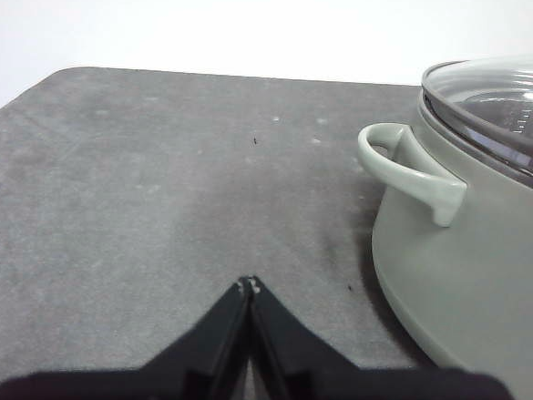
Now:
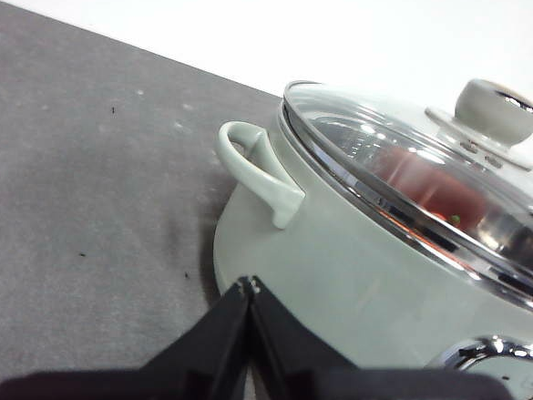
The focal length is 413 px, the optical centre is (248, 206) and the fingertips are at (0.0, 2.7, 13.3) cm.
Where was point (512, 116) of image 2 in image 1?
out of view
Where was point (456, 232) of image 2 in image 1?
out of view
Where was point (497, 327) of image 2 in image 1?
out of view
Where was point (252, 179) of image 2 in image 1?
[402, 180]
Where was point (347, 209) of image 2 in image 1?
[523, 192]
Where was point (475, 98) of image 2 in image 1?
out of view
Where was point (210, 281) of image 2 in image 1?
[375, 291]
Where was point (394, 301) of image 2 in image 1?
out of view
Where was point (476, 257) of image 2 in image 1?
out of view
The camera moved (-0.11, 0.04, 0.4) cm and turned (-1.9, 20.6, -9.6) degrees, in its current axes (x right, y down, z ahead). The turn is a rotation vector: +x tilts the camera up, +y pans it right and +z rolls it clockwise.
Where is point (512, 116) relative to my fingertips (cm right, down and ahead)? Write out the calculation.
In image 1: out of view, so can't triangulate
Depth ≈ 22.8 cm
Right of the camera = (x − centre x) × depth / focal length = (512 − 248) × 22.8 / 413 = 14.6 cm
Down from the camera = (y − centre y) × depth / focal length = (116 − 206) × 22.8 / 413 = -5.0 cm
Offset = (right, down, depth) − fingertips = (14.6, -5.0, 22.8) − (0.0, 2.7, 13.3) = (14.6, -7.7, 9.5) cm
Would the fingertips close on that exact spot? no
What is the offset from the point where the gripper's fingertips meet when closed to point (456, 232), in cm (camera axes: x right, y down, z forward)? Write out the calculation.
In image 1: out of view, so can't triangulate
Depth ≈ 17.2 cm
Right of the camera = (x − centre x) × depth / focal length = (456 − 248) × 17.2 / 413 = 8.7 cm
Down from the camera = (y − centre y) × depth / focal length = (232 − 206) × 17.2 / 413 = 1.1 cm
Offset = (right, down, depth) − fingertips = (8.7, 1.1, 17.2) − (0.0, 2.7, 13.3) = (8.7, -1.6, 3.9) cm
Would the fingertips close on that exact spot? no
